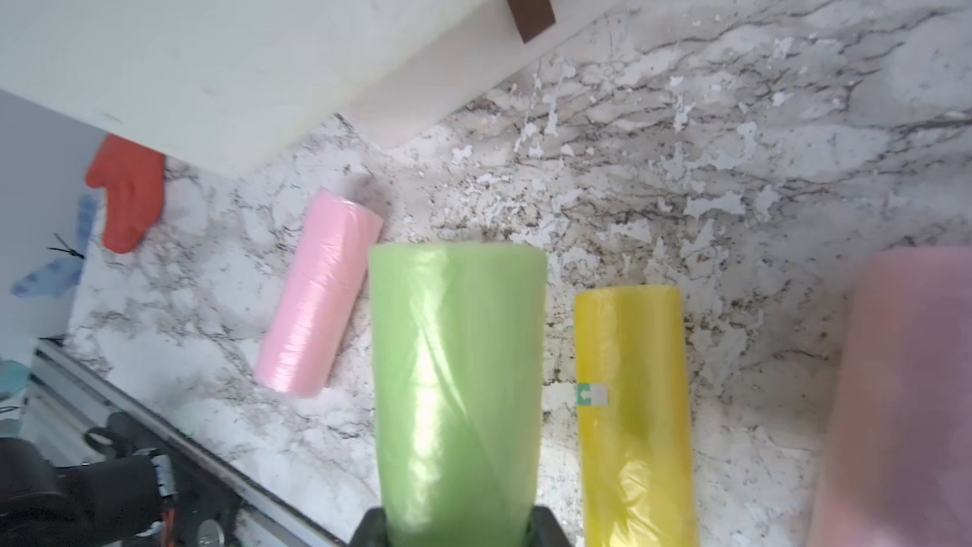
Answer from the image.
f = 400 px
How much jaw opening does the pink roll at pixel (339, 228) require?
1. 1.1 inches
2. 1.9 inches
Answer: 2
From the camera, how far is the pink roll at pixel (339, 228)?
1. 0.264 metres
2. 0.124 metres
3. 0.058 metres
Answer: 1
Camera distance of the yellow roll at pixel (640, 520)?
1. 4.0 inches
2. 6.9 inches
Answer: 2
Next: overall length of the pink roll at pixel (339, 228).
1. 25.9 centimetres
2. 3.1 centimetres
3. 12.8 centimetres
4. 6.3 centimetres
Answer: 3
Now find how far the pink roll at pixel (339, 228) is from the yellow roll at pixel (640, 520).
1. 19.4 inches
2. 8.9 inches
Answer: 2
